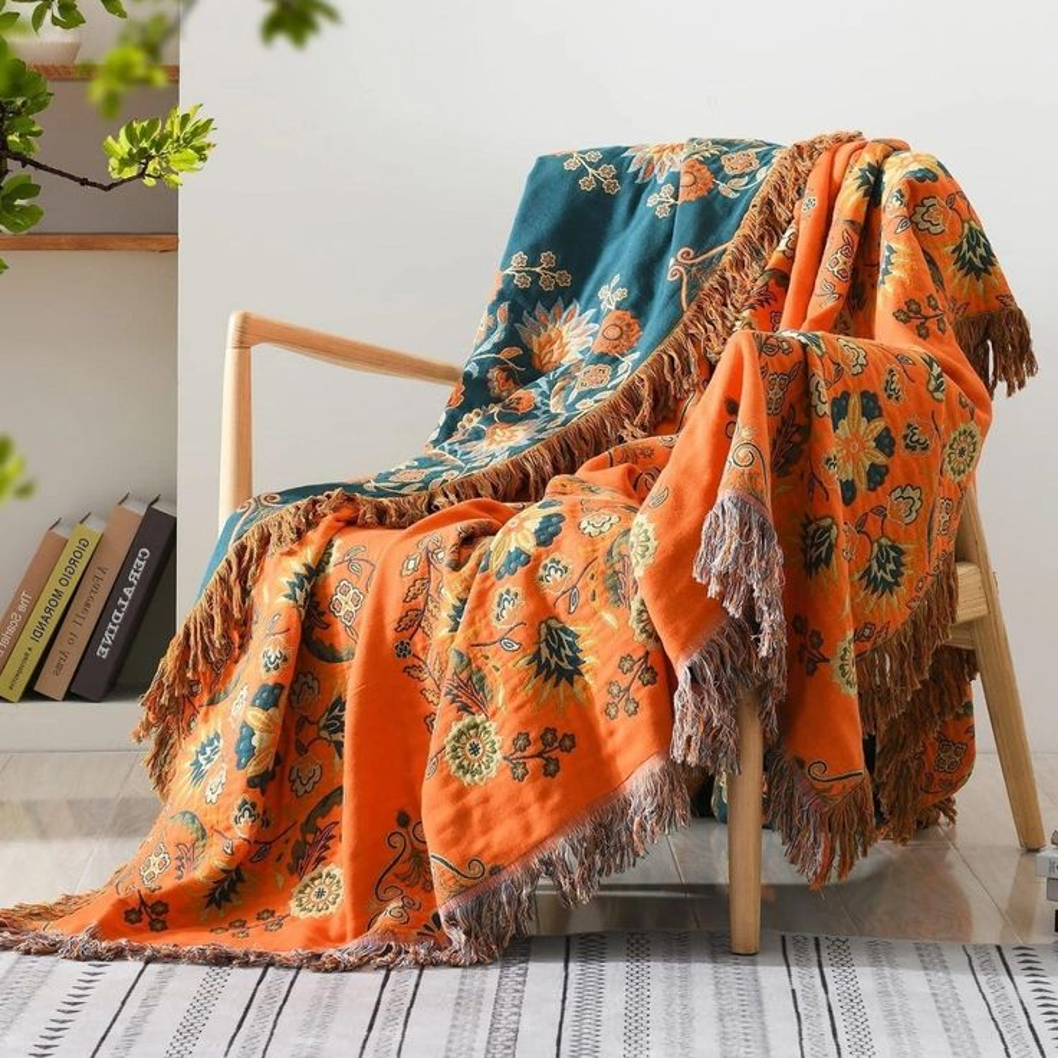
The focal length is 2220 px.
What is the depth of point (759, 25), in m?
2.38
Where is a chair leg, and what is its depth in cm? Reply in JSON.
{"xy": [1001, 689], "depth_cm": 198.8}
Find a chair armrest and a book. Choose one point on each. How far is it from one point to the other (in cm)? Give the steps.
Chair armrest: at (305, 347), depth: about 200.9 cm
Book: at (89, 598), depth: about 239.1 cm
Gap in the image plane: about 36.1 cm
Depth gap = 239.1 - 200.9 = 38.2 cm
Distance = sqrt(gap in the image plane^2 + depth gap^2) = sqrt(36.1^2 + 38.2^2) = 52.6 cm
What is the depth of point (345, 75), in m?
2.39
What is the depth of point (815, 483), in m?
1.68
